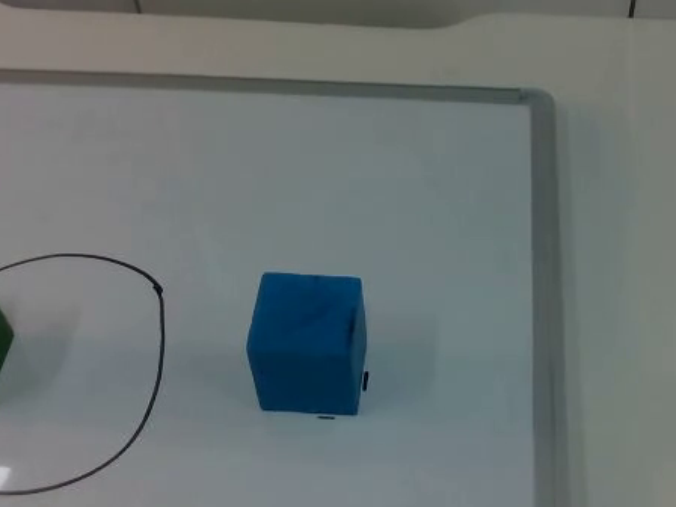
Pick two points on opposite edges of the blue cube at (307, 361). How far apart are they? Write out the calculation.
True span: about 6.8 cm
Opposite edges: (307, 275), (307, 412)
Apparent span = 412 - 275 = 137 px
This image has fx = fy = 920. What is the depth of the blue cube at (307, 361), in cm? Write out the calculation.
Depth = focal length * true span / apparent span = 920 * 6.8 / 137 = 45.7 cm
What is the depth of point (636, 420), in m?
0.464
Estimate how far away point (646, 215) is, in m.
0.564
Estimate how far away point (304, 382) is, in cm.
44.3
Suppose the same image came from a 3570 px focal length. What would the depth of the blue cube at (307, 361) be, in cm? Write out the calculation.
Depth = focal length * true span / apparent span = 3570 * 6.8 / 137 = 177.2 cm
